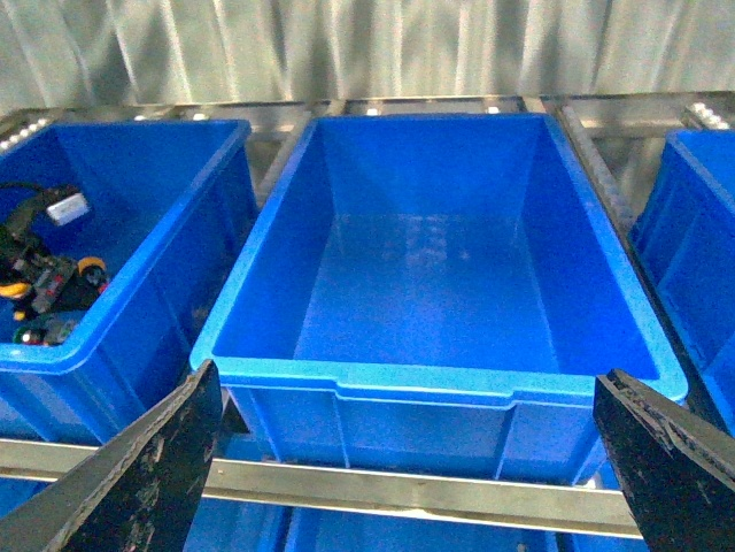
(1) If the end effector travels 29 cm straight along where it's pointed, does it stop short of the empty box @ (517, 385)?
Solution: no
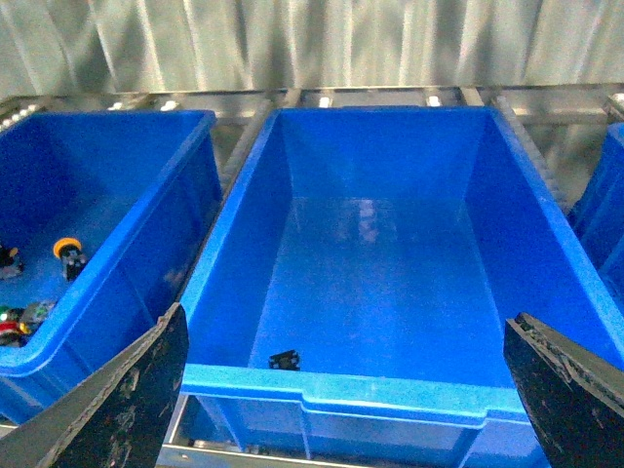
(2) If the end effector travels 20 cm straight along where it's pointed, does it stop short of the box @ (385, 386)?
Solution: no
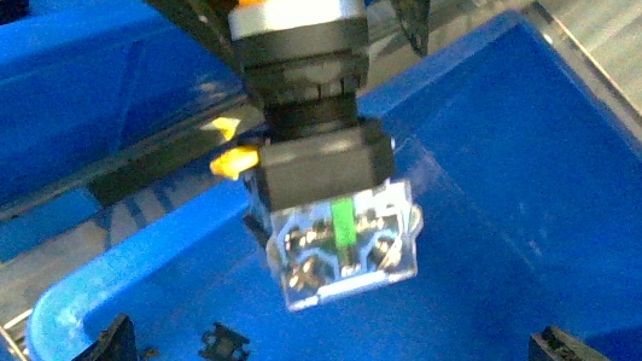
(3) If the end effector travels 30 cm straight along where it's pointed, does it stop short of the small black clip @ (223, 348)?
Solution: no
